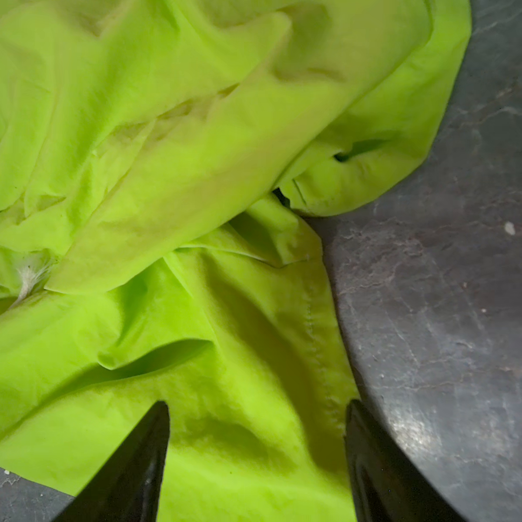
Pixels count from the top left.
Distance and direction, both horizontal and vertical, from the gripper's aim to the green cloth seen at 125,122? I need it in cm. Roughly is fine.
9 left; 7 up
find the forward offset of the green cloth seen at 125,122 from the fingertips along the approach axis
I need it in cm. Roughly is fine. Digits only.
16
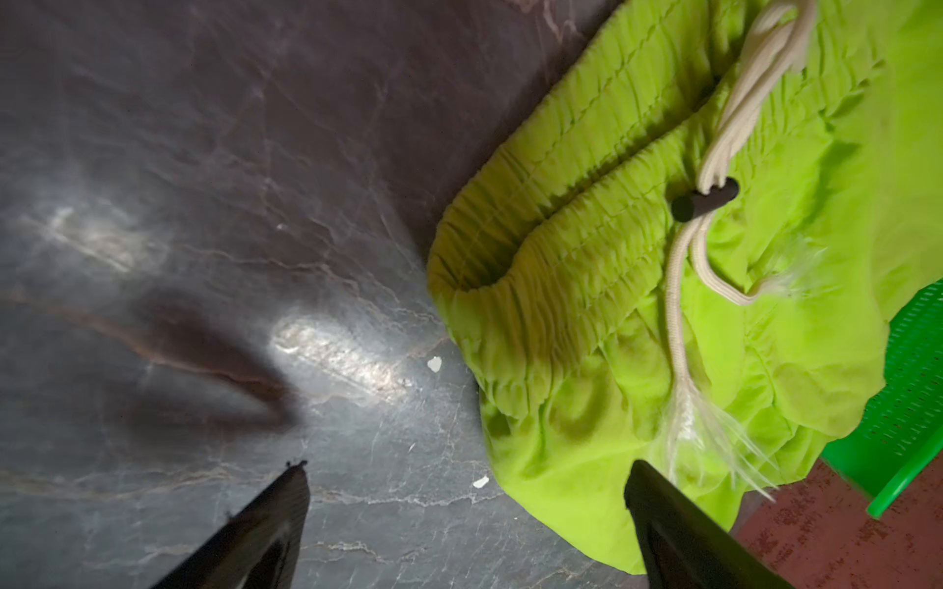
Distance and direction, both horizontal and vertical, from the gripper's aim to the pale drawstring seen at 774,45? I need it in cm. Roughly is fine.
9 right; 11 up
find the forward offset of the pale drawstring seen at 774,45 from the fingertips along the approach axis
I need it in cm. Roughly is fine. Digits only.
6
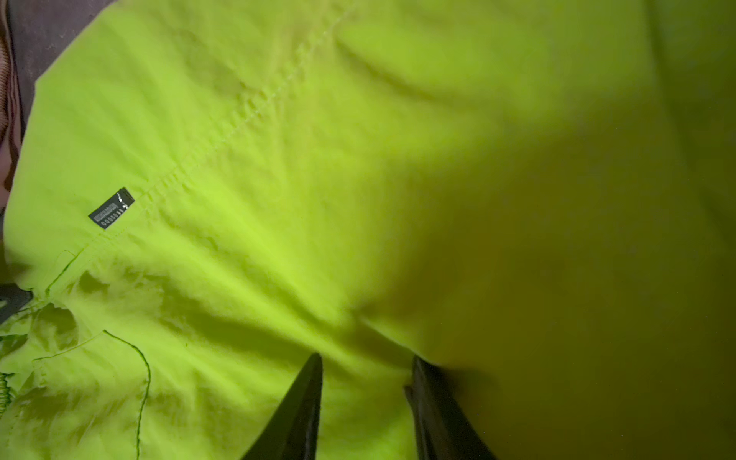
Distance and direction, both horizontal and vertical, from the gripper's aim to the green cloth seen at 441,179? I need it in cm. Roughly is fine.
3 right; 6 up
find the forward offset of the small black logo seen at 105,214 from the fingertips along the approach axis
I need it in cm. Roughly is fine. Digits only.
7
